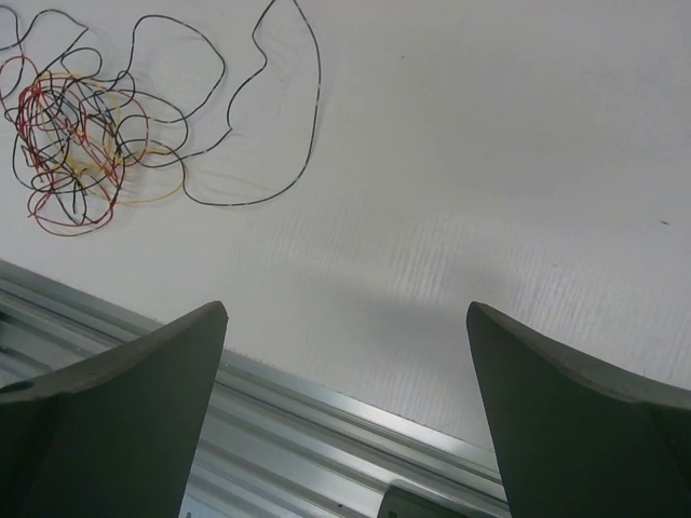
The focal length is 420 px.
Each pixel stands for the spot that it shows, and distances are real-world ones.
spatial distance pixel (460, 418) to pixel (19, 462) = 28.9 centimetres
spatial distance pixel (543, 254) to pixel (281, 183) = 20.7 centimetres
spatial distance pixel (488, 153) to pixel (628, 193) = 9.7 centimetres
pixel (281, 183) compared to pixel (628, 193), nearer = pixel (628, 193)
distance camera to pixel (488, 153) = 30.6 centimetres
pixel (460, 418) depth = 30.3 centimetres
